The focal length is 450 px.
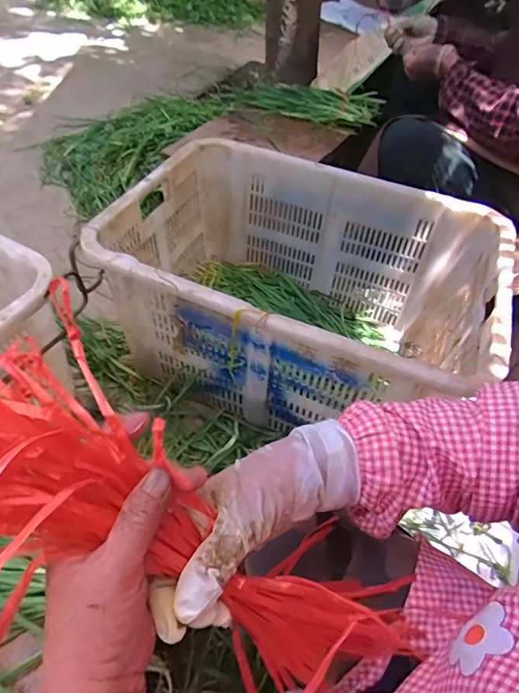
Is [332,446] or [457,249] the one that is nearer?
[332,446]

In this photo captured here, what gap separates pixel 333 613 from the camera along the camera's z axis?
0.29 meters

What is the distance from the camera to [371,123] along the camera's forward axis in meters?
1.18

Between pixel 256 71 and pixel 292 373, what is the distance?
5.620 ft

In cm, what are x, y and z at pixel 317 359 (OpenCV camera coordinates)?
(8.7, 2.0, 66.9)

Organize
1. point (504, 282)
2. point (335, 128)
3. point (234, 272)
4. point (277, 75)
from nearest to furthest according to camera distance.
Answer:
point (504, 282) → point (234, 272) → point (335, 128) → point (277, 75)

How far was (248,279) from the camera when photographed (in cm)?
104.1

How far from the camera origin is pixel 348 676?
1.151ft

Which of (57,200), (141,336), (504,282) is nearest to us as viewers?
(504,282)

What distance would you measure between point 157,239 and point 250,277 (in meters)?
0.24

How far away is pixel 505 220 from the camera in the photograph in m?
0.80

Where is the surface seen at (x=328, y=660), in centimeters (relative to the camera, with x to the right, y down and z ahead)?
(4.3, 19.8, 28.2)

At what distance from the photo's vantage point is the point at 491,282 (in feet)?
2.51

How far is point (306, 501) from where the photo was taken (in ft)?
0.97

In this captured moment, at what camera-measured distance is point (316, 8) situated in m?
1.52

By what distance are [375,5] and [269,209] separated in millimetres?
2002

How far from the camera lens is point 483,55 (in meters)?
0.99

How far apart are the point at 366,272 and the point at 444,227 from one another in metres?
0.20

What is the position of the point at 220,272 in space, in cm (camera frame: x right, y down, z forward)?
(-9.1, -17.1, 105.7)

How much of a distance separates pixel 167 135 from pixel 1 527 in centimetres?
132.6

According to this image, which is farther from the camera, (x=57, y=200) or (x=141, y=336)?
(x=57, y=200)

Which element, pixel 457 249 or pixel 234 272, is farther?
pixel 234 272

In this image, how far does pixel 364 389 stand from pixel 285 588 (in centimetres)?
42.3
